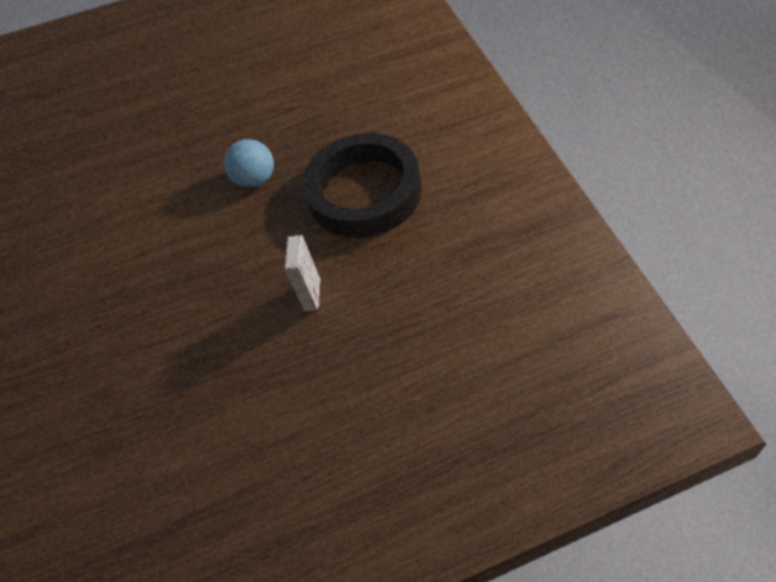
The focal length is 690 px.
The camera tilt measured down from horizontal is 56 degrees.
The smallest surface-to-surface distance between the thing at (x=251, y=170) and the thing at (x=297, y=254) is 4 inches.
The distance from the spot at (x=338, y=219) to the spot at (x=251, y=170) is 4 inches.
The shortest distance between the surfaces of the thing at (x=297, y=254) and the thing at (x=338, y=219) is 2 inches.
